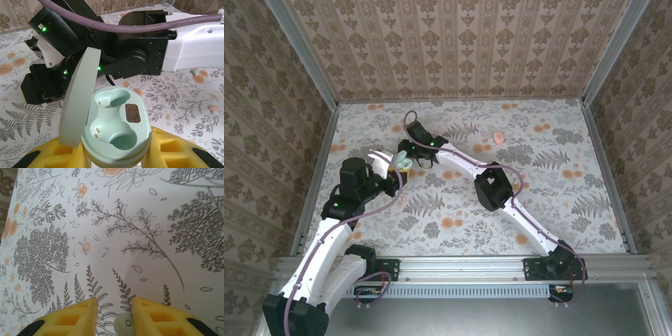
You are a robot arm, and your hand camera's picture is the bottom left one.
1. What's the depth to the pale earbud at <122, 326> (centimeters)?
9.6cm
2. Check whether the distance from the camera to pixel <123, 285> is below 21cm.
Yes
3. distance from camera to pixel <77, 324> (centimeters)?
6.0cm
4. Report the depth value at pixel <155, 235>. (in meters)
0.098m
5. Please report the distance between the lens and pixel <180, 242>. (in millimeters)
88mm
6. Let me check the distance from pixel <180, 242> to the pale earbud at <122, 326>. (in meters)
0.070m
